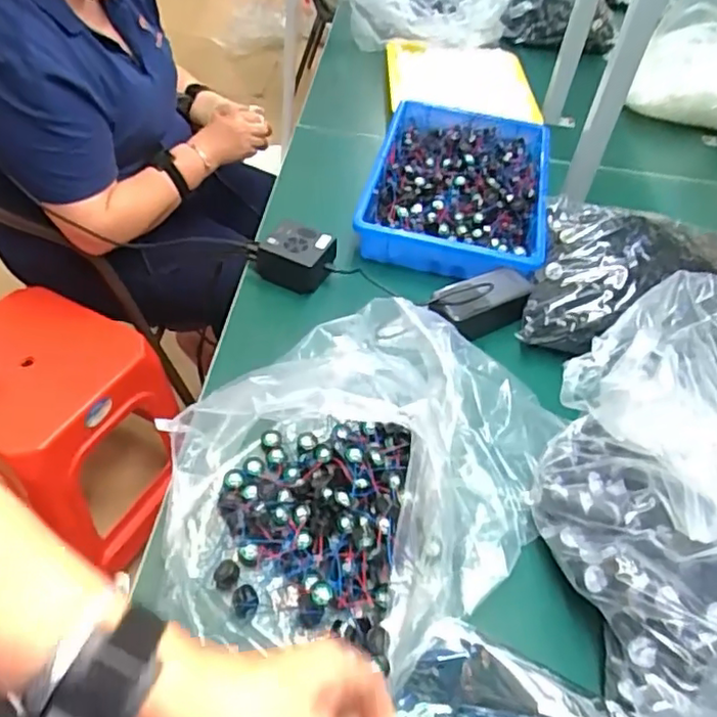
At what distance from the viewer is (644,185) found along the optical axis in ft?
3.344

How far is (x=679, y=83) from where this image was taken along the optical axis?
143.8cm

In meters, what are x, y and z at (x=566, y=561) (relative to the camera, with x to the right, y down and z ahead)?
(0.178, 0.174, 0.557)

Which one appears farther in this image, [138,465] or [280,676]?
[138,465]

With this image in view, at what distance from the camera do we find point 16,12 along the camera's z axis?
889 millimetres

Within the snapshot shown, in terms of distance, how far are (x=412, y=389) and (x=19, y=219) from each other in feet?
2.764

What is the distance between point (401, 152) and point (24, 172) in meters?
0.566

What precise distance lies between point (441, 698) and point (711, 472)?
0.265 meters

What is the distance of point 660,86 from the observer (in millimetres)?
1437

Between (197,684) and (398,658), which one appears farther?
(398,658)

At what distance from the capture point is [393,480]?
57.3 cm

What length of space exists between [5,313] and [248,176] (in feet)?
1.986

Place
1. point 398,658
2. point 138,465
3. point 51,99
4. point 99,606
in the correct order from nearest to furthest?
point 99,606
point 398,658
point 51,99
point 138,465

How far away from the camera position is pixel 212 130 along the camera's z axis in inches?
43.96

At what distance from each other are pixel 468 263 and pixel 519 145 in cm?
28.7

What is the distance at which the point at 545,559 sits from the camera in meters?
0.601

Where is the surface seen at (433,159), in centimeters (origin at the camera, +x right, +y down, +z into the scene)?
(11.4, -30.4, 99.2)

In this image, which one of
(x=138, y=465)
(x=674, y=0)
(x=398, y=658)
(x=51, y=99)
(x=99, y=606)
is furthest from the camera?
(x=138, y=465)

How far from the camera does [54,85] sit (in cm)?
91.1

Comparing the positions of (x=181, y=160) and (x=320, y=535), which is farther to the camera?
(x=181, y=160)

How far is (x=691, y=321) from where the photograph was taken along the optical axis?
594 mm

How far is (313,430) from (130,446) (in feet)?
3.273

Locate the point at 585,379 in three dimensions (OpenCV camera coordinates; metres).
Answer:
(0.179, 0.017, 0.511)
